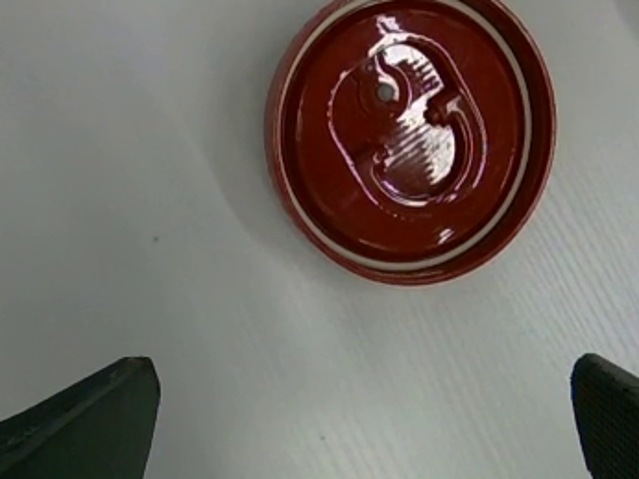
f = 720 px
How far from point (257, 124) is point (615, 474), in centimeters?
21.3
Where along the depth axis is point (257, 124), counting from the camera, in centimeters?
29.9
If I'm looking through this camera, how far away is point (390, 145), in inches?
11.1
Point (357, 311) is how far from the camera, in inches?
11.8
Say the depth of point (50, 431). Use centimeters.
10.3
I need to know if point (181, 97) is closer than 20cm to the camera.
no
